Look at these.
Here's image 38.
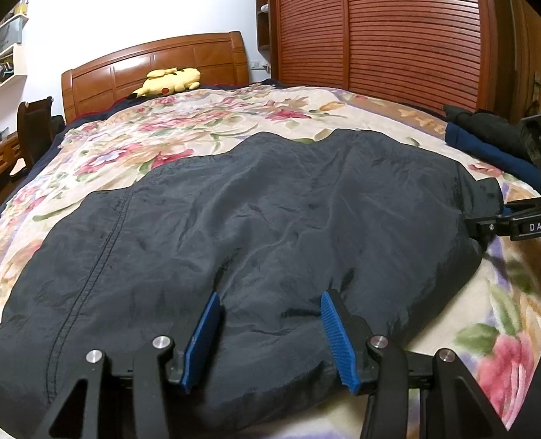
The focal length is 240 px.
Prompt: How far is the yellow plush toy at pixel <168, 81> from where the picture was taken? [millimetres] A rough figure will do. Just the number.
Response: 1279

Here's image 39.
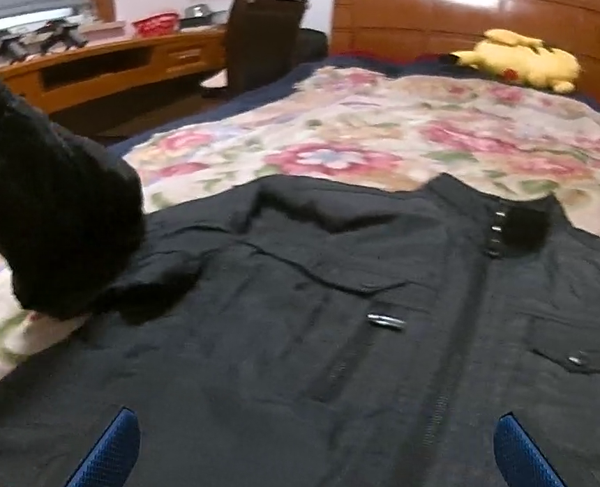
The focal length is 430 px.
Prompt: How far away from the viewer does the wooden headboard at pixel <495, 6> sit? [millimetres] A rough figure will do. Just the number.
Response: 1424

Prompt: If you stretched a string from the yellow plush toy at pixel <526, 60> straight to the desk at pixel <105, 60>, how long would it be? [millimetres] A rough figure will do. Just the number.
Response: 1466

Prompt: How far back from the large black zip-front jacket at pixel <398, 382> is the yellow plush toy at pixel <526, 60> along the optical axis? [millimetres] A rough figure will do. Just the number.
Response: 1020

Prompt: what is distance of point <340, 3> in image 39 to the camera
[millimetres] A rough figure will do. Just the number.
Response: 1704

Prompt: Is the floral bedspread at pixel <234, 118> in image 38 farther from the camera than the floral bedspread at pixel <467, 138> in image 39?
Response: no

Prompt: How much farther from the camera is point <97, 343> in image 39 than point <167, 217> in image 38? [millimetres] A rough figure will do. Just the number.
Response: 87

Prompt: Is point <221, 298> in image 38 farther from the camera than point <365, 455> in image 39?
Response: no

